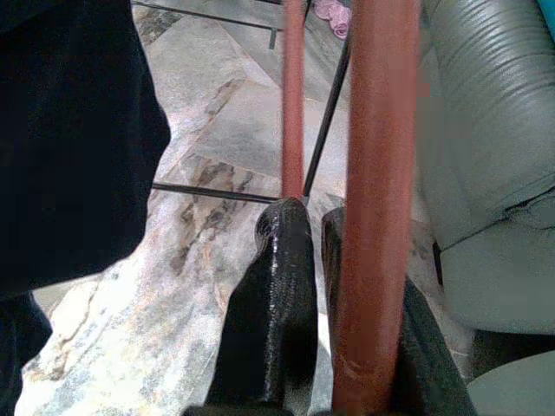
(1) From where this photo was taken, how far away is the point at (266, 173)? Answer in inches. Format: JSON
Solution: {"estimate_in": 34.7}
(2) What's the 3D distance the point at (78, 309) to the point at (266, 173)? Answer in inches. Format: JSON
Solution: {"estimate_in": 19.7}
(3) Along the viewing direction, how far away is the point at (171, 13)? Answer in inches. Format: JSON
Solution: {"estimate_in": 42.5}
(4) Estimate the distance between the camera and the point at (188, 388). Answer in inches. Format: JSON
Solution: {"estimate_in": 25.2}
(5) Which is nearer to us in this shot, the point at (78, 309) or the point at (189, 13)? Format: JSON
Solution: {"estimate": "point at (78, 309)"}
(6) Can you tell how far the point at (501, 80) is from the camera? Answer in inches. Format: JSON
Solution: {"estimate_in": 23.4}
